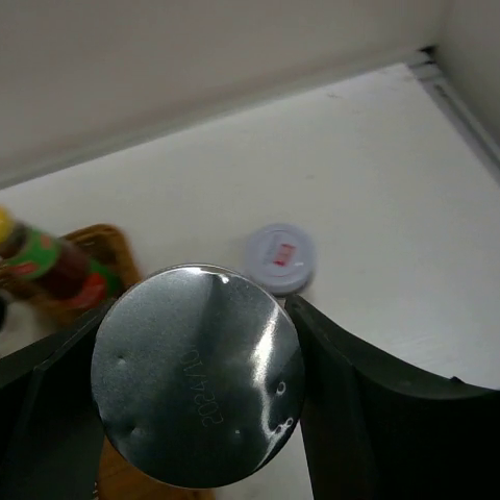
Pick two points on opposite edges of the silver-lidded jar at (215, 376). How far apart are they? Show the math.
Real span: about 5.2 cm
Opposite edges: (92, 376), (303, 376)
Span in the image = 303 - 92 = 211 px
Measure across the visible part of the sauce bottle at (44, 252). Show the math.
Real span: about 4.0 cm
Opposite edges: (28, 279), (54, 237)
Span in the image = sqrt((54 - 28)^2 + (279 - 237)^2) = 49 px
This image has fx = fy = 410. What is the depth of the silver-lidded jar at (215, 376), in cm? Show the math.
Distance from the camera = focal length * real span / span in the image = 410 * 5.2 / 211 = 10.1 cm
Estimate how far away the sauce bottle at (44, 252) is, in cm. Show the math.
Distance from the camera = focal length * real span / span in the image = 410 * 4.0 / 49 = 33.5 cm
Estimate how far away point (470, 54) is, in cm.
51.7
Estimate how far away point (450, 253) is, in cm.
42.1
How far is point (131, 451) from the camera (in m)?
0.097
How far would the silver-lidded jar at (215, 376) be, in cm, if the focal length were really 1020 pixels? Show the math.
Distance from the camera = focal length * real span / span in the image = 1020 * 5.2 / 211 = 25.1 cm
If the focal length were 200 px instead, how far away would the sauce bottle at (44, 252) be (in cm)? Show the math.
Distance from the camera = focal length * real span / span in the image = 200 * 4.0 / 49 = 16.3 cm
